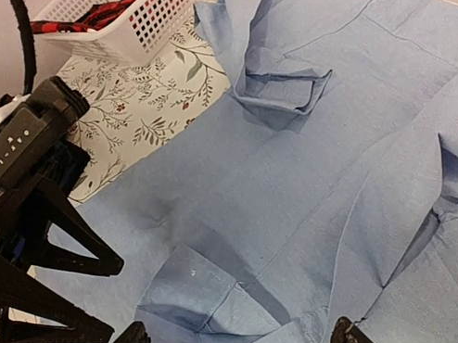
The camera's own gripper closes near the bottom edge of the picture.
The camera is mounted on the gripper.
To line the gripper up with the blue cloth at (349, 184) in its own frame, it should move 10 centimeters right and 3 centimeters down.
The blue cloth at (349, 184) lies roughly 20 centimeters from the fingertips.
